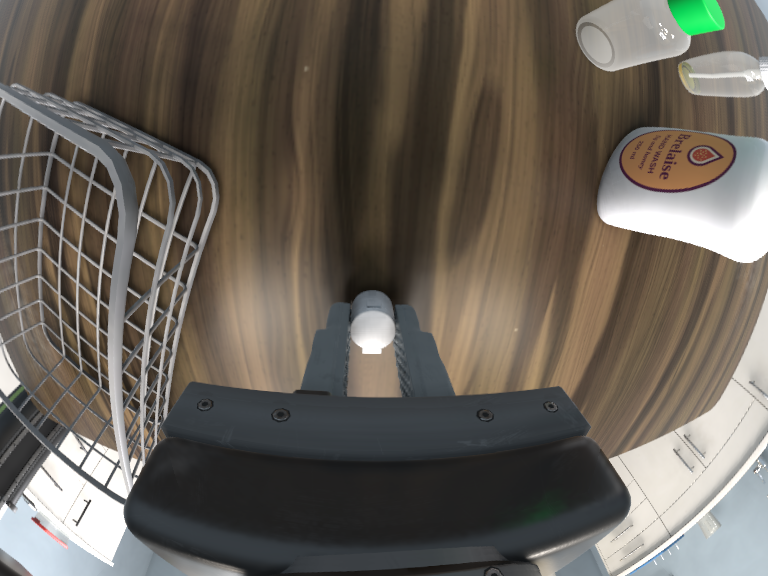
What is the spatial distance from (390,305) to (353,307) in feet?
0.064

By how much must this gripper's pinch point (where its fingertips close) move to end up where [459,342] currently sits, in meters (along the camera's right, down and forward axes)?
(0.054, 0.017, 0.022)

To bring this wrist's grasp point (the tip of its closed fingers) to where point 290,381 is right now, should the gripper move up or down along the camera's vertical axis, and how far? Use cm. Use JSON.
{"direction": "down", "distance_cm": 4.5}

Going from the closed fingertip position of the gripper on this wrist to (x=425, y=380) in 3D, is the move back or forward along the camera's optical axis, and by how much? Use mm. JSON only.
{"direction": "back", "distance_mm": 63}

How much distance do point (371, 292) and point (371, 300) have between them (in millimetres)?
11

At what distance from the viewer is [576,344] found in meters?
0.194

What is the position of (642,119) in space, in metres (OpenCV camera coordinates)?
(0.182, -0.118, 0.132)

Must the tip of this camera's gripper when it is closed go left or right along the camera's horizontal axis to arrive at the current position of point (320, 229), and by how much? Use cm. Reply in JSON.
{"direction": "left", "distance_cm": 2.7}

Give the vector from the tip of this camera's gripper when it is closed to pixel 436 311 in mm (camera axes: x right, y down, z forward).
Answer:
(37, -4, 13)

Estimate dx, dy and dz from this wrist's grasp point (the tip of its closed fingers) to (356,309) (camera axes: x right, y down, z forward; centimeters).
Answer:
(-0.7, -0.7, -1.4)

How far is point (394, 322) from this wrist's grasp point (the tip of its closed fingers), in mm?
22

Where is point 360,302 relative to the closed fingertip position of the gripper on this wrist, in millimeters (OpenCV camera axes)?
(-5, -10, -10)

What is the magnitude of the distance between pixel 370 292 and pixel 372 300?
0.42 inches

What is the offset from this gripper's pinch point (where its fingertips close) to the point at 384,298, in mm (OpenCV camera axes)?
(7, -12, -4)

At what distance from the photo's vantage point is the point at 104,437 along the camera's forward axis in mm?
219

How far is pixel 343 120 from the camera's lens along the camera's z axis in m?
0.134

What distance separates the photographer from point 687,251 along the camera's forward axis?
171 millimetres

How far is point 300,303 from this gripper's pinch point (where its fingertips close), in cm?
4.3

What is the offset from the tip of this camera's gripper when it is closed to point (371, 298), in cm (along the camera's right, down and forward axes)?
(0.0, -1.2, -0.9)

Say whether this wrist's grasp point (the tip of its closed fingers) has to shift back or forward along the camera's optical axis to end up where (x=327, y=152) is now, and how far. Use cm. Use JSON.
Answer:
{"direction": "back", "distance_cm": 2.3}
